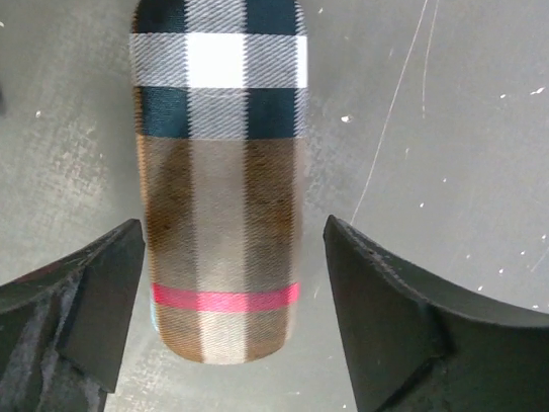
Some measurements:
<question>With a tolerance of 1.3 inches, is the gripper pointed at the brown plaid oblong case @ (218,39)?
A: No
B: Yes</question>
<answer>A</answer>
<question>Teleop check — nudging the hand 2.7 inches forward, would it still be short of the brown plaid oblong case @ (218,39)?
A: No
B: Yes</question>
<answer>A</answer>
